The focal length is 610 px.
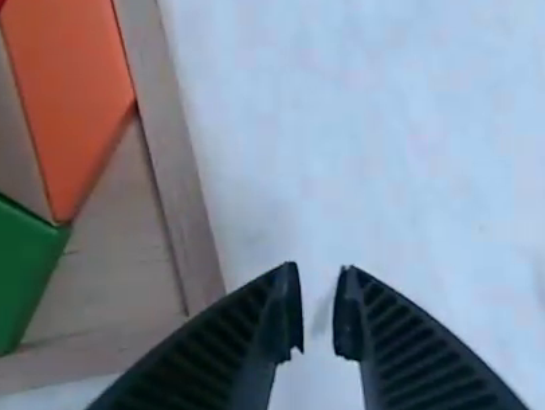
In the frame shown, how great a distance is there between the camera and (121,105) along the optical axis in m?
0.149

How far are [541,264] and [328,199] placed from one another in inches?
2.28

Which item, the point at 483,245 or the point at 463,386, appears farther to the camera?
the point at 483,245

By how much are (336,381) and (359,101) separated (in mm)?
75

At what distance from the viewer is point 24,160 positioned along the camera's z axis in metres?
0.151

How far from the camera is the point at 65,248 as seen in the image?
0.532 feet

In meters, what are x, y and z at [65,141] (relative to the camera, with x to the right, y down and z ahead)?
(-0.049, -0.015, 0.150)

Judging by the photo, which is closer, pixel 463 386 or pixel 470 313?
pixel 463 386

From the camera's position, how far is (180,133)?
0.155 meters

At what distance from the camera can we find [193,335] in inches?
4.24

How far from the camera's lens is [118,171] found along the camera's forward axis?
158mm

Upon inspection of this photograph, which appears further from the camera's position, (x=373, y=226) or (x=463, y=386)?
(x=373, y=226)

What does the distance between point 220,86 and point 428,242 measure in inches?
2.60

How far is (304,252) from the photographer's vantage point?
6.23 inches

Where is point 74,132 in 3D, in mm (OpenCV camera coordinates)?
(-47, -17, 149)

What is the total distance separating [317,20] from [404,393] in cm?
9.1

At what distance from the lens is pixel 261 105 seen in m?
0.152

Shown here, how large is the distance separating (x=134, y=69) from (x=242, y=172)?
0.036 meters

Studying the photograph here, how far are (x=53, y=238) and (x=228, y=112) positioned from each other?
5.3cm

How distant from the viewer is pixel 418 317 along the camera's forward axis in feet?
0.364

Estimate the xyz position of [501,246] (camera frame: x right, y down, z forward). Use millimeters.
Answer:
(59, 11, 154)
